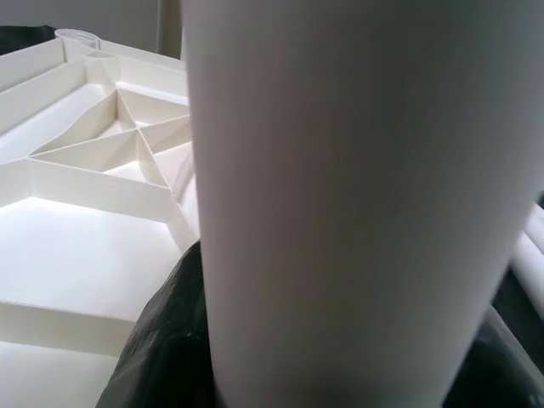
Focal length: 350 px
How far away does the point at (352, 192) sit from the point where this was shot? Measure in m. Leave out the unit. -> 0.047
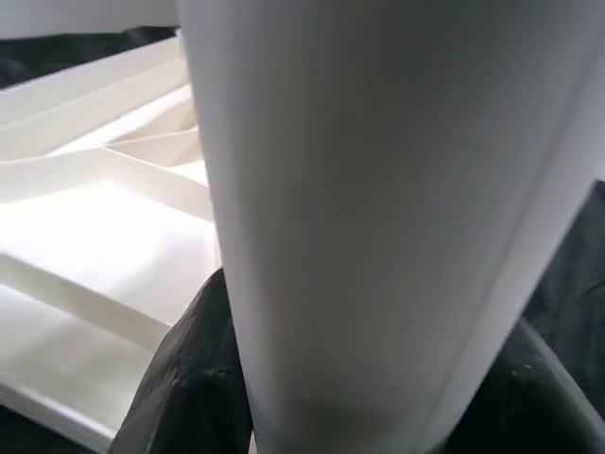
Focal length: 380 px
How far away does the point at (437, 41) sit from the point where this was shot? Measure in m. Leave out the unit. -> 0.038
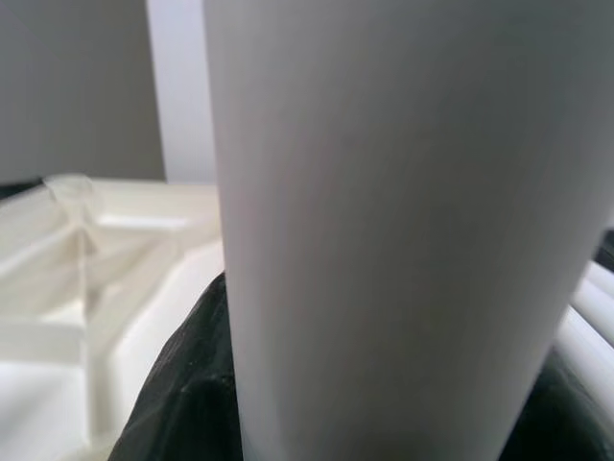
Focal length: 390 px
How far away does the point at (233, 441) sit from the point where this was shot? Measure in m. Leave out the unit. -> 0.062
